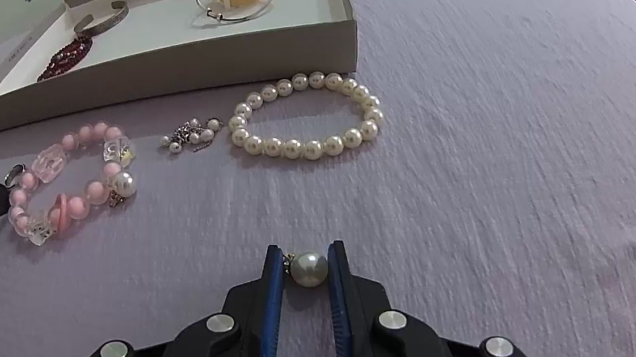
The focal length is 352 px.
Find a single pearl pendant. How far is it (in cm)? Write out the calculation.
Pixel: (309, 269)
Opposite edges: (306, 252), (309, 288)
Apparent size = sqrt((309 - 306)^2 + (288 - 252)^2) = 36 px
Physical size: about 1.3 cm
Distance = focal length * physical size / apparent size = 352 * 1.3 / 36 = 12.7 cm
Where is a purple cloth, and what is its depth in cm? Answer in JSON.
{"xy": [533, 139], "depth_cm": 15.6}
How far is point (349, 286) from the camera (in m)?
0.089
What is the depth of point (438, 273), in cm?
12.1
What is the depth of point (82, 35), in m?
0.291
